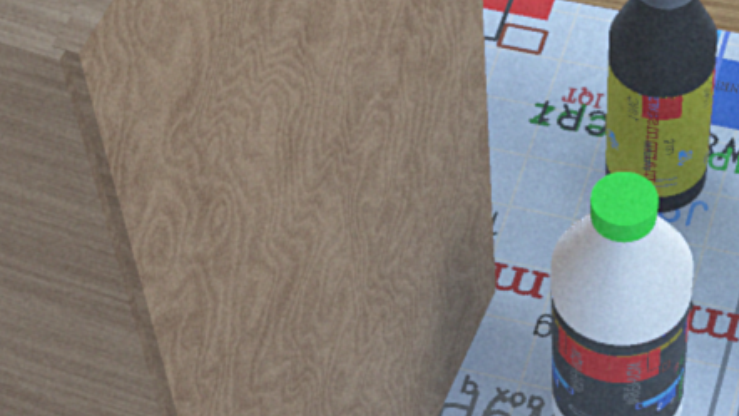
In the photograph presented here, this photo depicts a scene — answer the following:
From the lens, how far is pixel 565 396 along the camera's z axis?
107.2 cm

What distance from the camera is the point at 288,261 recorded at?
82.2 centimetres

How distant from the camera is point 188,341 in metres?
0.746

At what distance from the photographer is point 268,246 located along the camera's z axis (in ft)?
2.613

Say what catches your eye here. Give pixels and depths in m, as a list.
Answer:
- bottle (662, 79): 1.090 m

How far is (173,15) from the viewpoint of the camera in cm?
65.8
